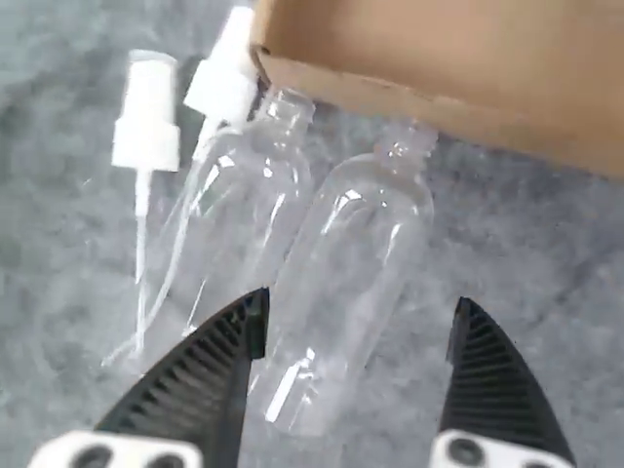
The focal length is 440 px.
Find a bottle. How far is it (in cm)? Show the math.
Position in the image: (358, 244)
Endpoints: (292, 249), (396, 299)
Apparent size = √((396 - 292)² + (299 - 249)²) = 115 px
Actual size ≈ 4.7 cm
Depth = focal length · actual size / apparent size = 440 · 4.7 / 115 = 18.0 cm
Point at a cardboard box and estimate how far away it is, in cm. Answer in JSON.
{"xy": [523, 75], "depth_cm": 17.4}
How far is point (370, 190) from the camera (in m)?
0.18
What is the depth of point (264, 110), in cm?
16.5
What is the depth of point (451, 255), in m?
0.18
